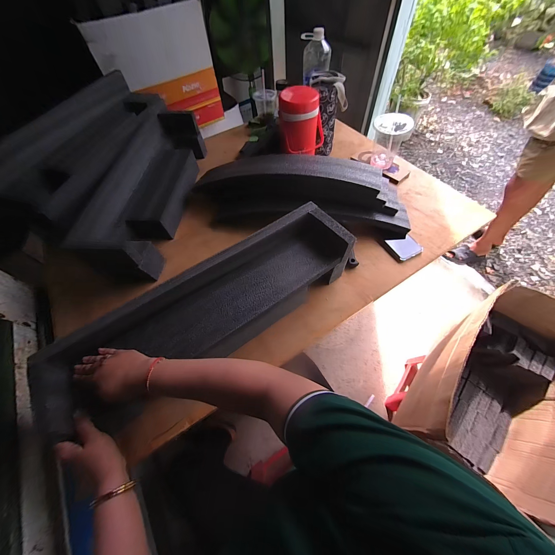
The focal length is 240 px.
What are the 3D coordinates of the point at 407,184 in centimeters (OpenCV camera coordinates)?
(44.6, -32.0, 81.6)

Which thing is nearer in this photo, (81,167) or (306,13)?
(81,167)

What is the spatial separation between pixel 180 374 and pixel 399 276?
1.836 ft

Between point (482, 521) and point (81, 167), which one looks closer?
point (482, 521)

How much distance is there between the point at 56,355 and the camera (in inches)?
16.19

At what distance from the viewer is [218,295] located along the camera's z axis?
0.51 metres

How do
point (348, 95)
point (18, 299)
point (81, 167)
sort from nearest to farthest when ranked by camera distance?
1. point (18, 299)
2. point (81, 167)
3. point (348, 95)

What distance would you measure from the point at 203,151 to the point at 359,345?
1198mm

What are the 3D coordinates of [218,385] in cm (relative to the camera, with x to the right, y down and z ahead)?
(-8.5, 15.4, 34.0)

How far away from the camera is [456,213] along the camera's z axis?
728 mm

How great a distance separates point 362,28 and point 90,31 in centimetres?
113.3

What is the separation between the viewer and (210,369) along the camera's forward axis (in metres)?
0.35

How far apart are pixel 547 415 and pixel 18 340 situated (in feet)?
4.64

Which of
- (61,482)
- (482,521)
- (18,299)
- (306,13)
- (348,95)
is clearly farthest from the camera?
(348,95)

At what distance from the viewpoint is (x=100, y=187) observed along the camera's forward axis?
67.0 cm

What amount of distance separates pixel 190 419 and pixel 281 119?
835 mm

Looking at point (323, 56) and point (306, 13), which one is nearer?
point (323, 56)

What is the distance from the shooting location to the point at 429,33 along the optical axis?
4.308 feet

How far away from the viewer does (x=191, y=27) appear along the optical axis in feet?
3.31

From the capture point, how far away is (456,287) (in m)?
1.42

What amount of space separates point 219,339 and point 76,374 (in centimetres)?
26.3

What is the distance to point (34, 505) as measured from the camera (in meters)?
0.41

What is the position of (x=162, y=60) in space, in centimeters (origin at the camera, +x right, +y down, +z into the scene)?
(-49.6, -93.6, 102.4)
